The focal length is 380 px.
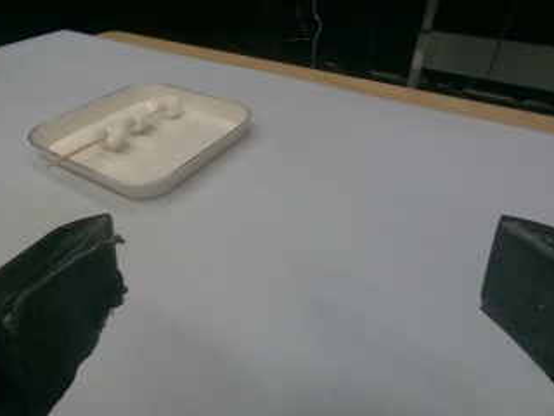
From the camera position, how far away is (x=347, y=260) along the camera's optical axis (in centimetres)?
22.9

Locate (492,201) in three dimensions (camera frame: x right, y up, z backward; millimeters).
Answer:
(156, 4, -278)

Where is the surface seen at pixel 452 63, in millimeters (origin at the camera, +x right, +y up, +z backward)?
(711, 587, -1551)

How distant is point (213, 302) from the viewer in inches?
7.98

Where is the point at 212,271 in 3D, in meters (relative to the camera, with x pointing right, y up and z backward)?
(-0.038, -0.037, -0.219)

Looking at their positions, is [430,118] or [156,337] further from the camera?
[430,118]

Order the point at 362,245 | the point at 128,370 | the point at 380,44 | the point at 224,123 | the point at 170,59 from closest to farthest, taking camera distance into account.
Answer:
the point at 128,370 < the point at 362,245 < the point at 224,123 < the point at 170,59 < the point at 380,44

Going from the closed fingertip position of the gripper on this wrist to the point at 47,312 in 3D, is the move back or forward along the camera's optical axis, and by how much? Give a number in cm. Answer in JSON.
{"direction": "back", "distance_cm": 5.3}

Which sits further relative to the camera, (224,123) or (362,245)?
(224,123)

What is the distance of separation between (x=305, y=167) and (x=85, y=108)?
217 millimetres

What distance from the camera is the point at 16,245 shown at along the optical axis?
230mm

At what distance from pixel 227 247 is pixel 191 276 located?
3.1 cm

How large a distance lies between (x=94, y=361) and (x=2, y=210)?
0.152m

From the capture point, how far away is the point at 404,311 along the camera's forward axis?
0.664ft

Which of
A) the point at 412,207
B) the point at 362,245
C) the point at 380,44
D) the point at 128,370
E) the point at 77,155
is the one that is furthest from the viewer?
the point at 380,44

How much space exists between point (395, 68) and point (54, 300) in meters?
1.852

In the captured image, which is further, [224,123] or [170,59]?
[170,59]

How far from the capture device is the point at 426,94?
18.71 inches

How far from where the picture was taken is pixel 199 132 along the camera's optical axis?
344 mm

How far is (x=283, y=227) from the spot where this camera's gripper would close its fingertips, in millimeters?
138

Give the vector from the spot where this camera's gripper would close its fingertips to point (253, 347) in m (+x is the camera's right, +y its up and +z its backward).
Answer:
(-0.015, -0.061, -0.070)

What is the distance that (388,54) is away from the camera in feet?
5.534

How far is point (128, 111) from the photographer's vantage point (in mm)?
376

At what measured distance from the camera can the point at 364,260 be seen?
22.9cm

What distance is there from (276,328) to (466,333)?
96 millimetres

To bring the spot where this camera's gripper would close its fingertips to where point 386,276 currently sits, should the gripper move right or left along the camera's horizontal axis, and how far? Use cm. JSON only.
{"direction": "right", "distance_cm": 5.9}

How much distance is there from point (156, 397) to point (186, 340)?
1.15 inches
